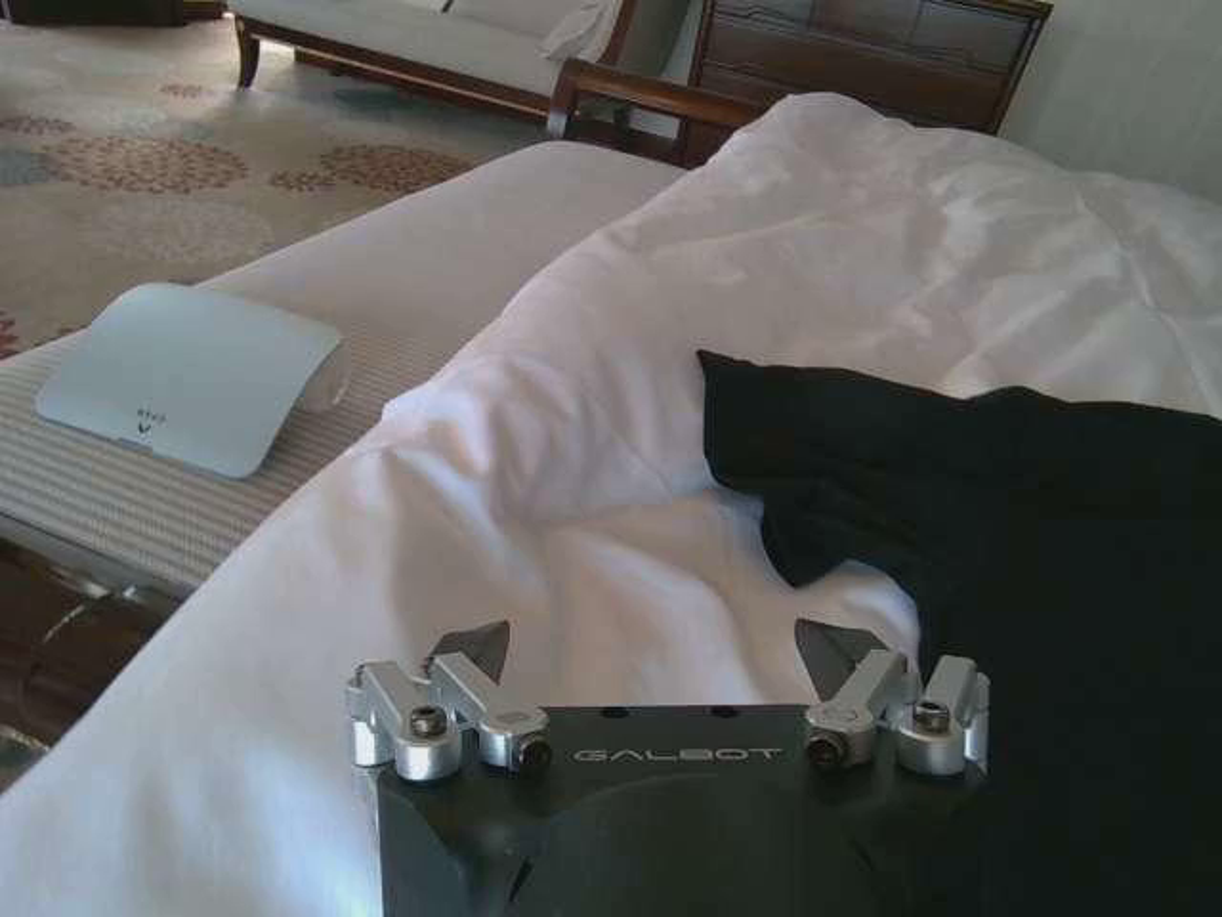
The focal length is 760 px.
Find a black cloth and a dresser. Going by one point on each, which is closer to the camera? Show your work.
Black cloth: at (1045, 526), depth ≈ 35.6 cm
Dresser: at (930, 62), depth ≈ 258.0 cm
Depths: 35.6 < 258.0
Closer: black cloth
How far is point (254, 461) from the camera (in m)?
0.548
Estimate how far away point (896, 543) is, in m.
0.337
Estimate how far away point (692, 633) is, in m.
0.299
